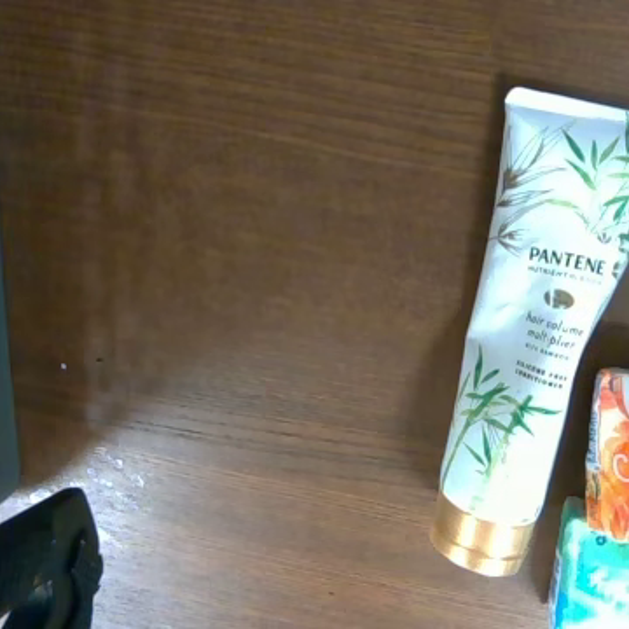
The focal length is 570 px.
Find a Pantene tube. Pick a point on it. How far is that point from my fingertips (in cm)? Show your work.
Where the fingertips would meet: pixel (373, 516), depth ≈ 9.5 cm
Pantene tube: pixel (589, 154), depth ≈ 23.4 cm
Ahead = object depth - fingertip depth = 23.4 - 9.5 = 13.9 cm
Right of the fingertips ≈ 8.8 cm
Down from the fingertips ≈ -10.0 cm
Distance = sqrt(ahead^2 + right^2 + down^2) = sqrt(13.9^2 + 8.8^2 + (-10.0)^2) = 19.3 cm
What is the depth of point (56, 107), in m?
0.279
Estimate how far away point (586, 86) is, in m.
0.247
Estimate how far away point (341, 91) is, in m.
0.260
